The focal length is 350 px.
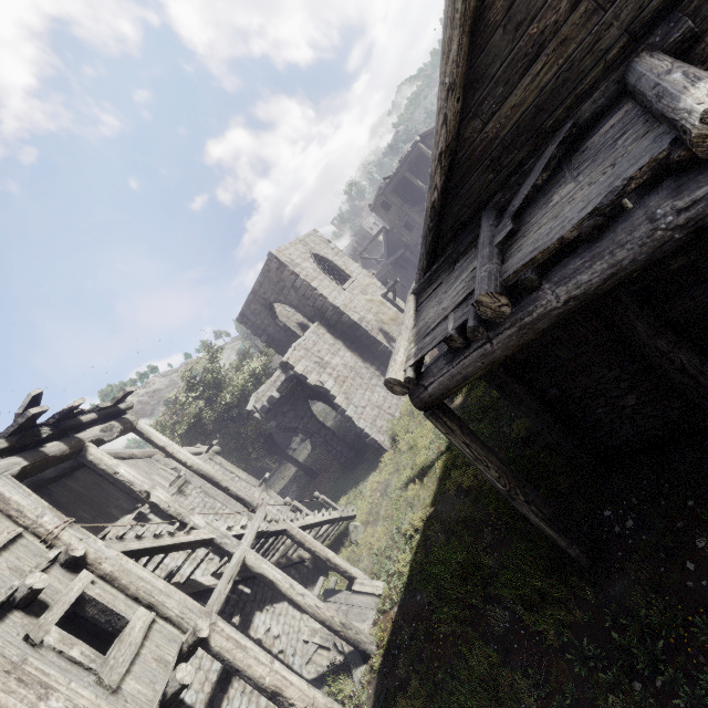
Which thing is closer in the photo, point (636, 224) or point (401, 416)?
point (636, 224)

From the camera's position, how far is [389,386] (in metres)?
5.98

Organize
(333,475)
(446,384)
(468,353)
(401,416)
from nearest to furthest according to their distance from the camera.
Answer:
1. (468,353)
2. (446,384)
3. (401,416)
4. (333,475)

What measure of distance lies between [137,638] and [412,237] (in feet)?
107

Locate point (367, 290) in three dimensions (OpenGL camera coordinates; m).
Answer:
(0.92, 4.25, -23.67)

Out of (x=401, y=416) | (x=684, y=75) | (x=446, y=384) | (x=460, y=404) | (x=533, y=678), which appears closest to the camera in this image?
(x=684, y=75)

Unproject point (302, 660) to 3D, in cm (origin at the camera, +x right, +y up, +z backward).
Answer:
(-151, -900, -1038)

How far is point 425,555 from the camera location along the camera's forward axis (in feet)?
33.7

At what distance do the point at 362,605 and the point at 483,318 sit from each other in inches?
412

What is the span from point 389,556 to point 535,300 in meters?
10.8

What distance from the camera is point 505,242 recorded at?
4.74 m

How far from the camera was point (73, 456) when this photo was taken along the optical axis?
8.56 metres

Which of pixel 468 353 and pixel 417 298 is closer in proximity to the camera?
pixel 468 353

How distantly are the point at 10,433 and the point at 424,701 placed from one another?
1001 centimetres

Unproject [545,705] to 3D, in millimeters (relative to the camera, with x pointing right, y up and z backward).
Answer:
(2914, -5333, -5375)

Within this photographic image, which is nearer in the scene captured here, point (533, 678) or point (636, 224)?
point (636, 224)

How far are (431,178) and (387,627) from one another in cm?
1090

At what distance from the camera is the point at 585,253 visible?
3.58 m

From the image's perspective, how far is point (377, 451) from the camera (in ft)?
61.1

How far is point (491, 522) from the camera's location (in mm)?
8922

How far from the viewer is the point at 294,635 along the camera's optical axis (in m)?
11.0

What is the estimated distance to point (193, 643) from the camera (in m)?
6.51

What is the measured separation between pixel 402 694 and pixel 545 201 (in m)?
9.96
